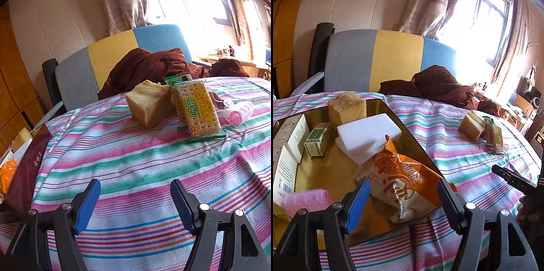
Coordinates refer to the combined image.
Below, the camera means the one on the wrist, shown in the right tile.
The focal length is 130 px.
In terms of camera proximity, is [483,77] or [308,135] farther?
[483,77]

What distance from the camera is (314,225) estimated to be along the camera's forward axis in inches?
1.99

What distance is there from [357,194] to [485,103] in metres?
0.842

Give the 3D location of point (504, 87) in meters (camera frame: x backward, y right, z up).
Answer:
(-1.348, 1.364, 0.719)

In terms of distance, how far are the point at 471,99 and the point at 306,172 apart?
642 millimetres

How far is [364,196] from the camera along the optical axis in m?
0.093

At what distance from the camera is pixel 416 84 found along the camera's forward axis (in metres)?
0.553

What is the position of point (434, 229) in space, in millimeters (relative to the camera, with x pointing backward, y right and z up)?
(-141, 38, -131)

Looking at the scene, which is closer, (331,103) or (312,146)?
(312,146)

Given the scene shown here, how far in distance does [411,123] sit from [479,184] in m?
0.220

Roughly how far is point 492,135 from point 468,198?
0.847ft

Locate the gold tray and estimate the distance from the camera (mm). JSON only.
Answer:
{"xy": [397, 123], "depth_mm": 240}

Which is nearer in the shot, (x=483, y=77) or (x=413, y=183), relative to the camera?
(x=413, y=183)

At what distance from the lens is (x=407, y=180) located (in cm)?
13.2

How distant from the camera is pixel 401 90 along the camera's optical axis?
0.562 m

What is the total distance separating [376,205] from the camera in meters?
0.155

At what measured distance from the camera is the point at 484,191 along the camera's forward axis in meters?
0.213

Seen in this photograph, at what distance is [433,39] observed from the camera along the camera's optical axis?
0.914m
